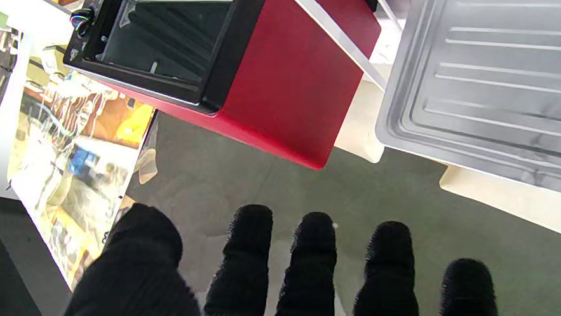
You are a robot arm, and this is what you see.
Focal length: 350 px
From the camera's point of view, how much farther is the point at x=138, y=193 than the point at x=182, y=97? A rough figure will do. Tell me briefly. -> In this image, the point at x=138, y=193 is behind the point at x=182, y=97 by roughly 73 centimeters.
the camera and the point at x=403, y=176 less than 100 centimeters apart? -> Yes
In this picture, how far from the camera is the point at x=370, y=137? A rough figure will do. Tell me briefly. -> In this image, the depth of the point at x=370, y=137 is roughly 67 centimeters.
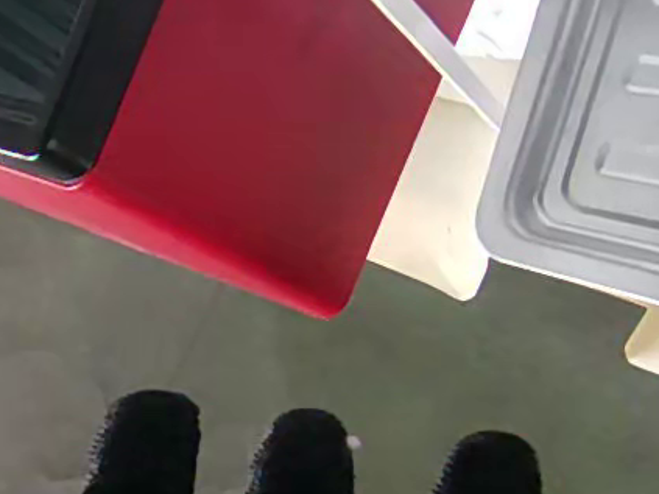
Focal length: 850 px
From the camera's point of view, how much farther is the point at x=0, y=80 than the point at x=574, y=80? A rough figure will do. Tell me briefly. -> In this image, the point at x=0, y=80 is behind the point at x=574, y=80 by roughly 26 centimeters.
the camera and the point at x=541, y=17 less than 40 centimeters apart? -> Yes
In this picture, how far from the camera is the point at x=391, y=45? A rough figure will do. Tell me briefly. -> In this image, the depth of the point at x=391, y=45 is roughly 37 centimeters.
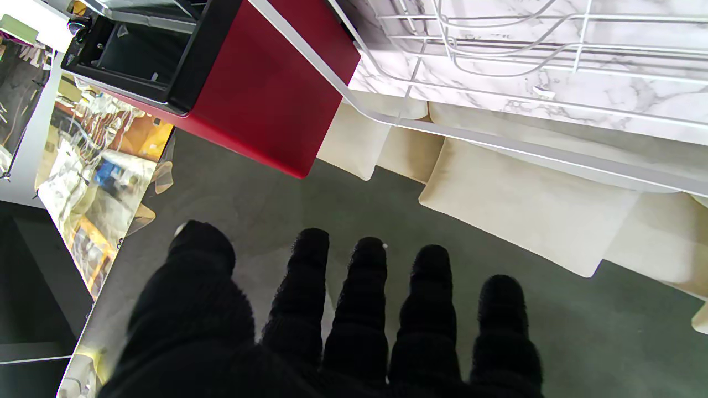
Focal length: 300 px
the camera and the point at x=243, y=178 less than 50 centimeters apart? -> No
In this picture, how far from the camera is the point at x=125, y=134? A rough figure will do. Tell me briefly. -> In this image, the depth of the point at x=125, y=134 is roughly 169 centimeters.
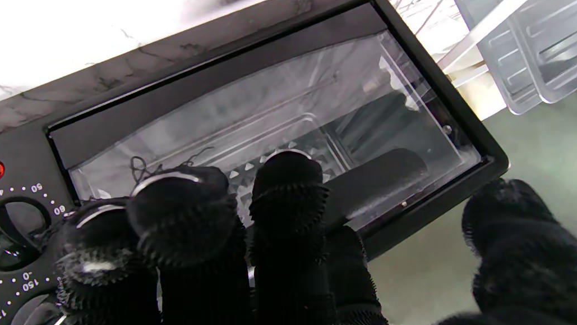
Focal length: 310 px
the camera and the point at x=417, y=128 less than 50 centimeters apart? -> Yes
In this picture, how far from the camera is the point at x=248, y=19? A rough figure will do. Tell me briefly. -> In this image, the depth of the point at x=248, y=19 is roughly 24 centimeters.
